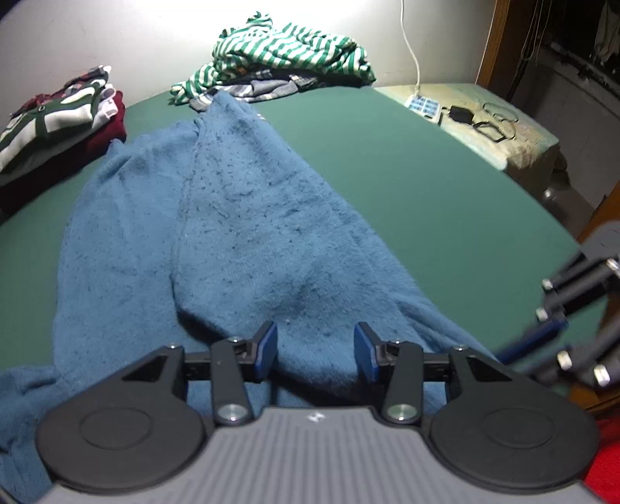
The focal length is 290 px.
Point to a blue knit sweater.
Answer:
(241, 233)

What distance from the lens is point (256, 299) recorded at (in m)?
0.18

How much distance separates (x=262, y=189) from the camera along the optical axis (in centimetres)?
25.8

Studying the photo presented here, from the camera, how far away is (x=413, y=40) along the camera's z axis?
727 mm

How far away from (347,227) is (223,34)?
1.909ft

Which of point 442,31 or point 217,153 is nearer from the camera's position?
point 217,153

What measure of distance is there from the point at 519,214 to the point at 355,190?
209mm

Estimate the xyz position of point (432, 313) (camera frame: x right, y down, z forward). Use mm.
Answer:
(75, 37, 179)

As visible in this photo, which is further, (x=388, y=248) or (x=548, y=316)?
(x=388, y=248)

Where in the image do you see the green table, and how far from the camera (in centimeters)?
(406, 175), 31.2 centimeters

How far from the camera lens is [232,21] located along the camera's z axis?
0.46m

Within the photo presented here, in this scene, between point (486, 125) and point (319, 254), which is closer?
point (319, 254)

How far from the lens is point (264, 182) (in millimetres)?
263

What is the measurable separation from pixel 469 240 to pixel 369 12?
0.75 m

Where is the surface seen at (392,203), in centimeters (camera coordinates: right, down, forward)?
(7.3, -5.5, 28.0)

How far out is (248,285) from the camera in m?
0.19

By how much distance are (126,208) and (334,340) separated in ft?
0.85

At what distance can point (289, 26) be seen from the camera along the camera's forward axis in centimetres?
44.1

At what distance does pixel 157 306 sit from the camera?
19.7 centimetres
